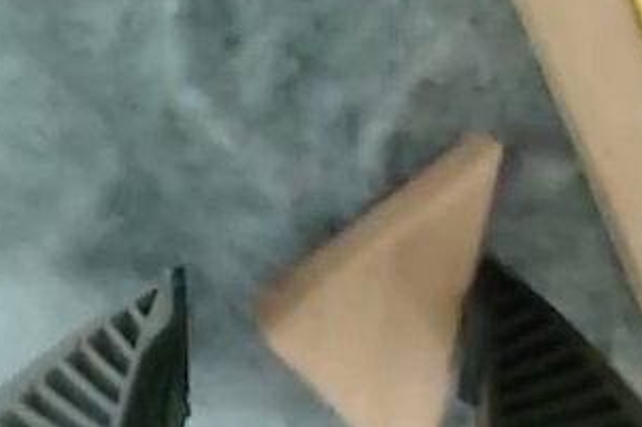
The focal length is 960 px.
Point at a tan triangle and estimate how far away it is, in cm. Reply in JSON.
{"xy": [383, 309], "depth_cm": 10.5}
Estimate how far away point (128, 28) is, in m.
0.10
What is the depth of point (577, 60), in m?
0.09
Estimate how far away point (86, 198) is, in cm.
10.7
